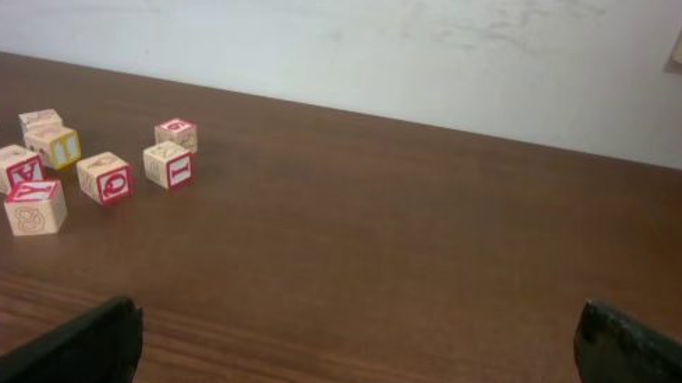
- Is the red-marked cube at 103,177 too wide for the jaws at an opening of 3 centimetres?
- Yes.
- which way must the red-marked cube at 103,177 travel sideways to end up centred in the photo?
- Right.
